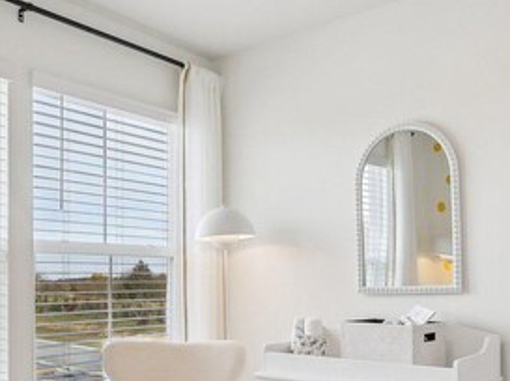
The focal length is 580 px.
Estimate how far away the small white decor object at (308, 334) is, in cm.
258.4
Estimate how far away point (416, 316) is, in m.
2.352
